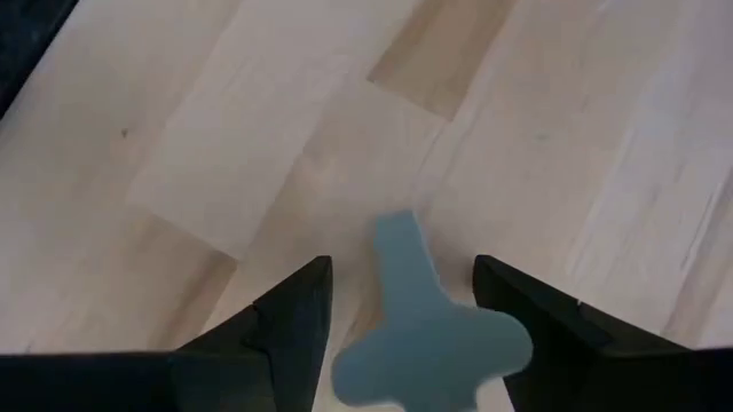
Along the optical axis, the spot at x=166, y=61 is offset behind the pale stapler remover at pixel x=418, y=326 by two inches.
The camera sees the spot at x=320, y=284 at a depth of three inches.
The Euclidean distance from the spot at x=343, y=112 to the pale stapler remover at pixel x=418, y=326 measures three inches.
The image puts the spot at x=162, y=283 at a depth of four inches.
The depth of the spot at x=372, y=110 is five inches.
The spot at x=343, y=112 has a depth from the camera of five inches.
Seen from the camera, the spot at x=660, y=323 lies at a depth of four inches.
